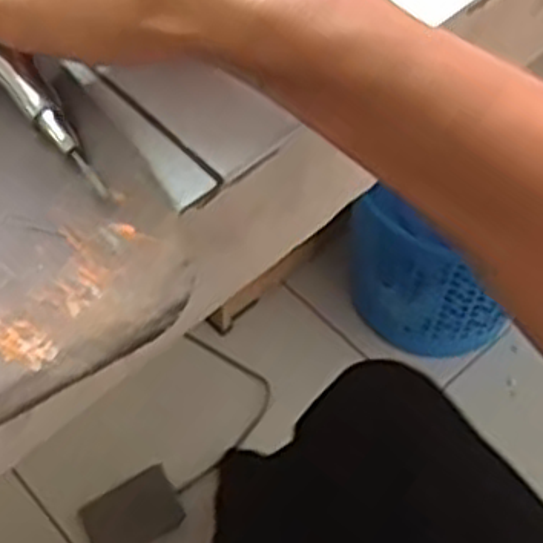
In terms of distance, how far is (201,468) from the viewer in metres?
1.060

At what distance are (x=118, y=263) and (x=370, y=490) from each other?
0.344m

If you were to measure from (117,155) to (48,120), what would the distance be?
0.026 metres

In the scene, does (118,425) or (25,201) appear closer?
(25,201)

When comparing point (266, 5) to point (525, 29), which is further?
point (525, 29)

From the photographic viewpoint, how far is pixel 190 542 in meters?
1.020

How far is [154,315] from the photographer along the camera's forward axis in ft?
0.962

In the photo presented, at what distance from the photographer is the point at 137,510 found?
1.020m

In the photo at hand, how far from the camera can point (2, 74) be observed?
32.6cm

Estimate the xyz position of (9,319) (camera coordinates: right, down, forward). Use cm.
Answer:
(-7.8, 1.5, 28.7)

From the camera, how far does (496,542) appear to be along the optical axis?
564 millimetres

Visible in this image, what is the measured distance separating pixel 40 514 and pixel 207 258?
750mm

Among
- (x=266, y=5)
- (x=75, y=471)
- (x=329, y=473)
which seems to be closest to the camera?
(x=266, y=5)

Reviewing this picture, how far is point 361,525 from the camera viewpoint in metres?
0.591

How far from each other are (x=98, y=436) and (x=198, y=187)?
78.1 cm

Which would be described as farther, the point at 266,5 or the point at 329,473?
the point at 329,473

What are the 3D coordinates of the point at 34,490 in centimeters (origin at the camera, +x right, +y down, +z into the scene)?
(-25.5, 23.5, 103.7)

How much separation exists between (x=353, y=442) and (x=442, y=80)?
37.1 cm

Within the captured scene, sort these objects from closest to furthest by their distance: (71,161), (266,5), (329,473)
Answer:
(266,5) < (71,161) < (329,473)

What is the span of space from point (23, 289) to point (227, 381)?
2.755 ft

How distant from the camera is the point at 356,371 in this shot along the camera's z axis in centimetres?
64.5

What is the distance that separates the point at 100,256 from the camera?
0.988 ft

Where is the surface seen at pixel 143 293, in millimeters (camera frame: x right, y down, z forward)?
(-39, 7, 296)
